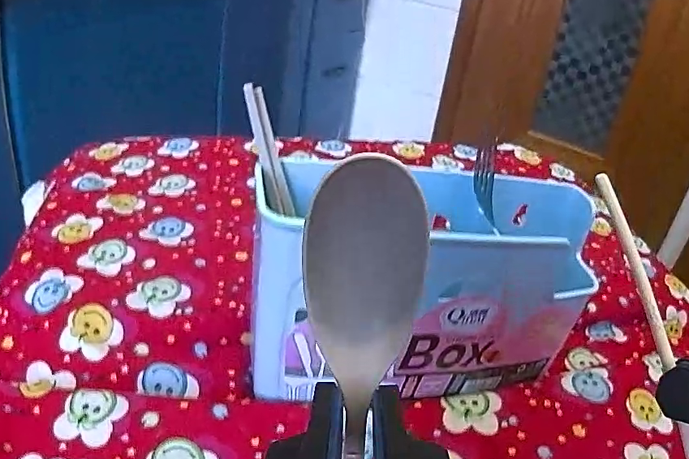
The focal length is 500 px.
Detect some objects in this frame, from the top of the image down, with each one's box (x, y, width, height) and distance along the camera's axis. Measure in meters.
1. metal fork: [473, 137, 26, 97], 0.251 m
2. light blue plastic box: [252, 161, 347, 240], 0.243 m

